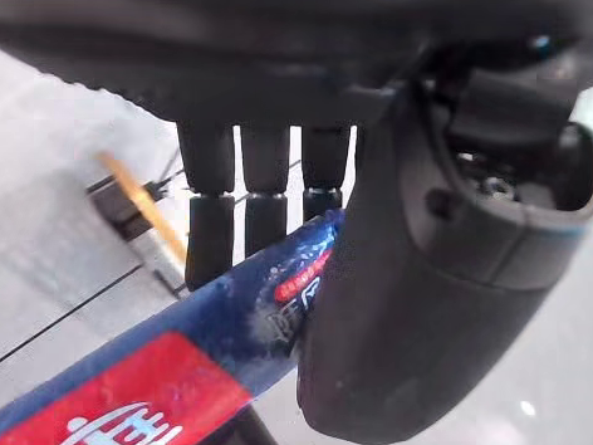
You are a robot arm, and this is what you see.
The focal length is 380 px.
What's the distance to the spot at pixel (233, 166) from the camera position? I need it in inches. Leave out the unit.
5.6
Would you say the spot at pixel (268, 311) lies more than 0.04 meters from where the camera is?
Yep
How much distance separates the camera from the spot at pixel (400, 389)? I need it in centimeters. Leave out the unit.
7.6
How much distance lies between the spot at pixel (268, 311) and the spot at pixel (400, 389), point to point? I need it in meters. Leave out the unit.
0.039
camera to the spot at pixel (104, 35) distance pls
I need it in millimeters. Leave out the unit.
49
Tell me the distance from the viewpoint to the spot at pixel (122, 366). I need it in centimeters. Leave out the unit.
9.3
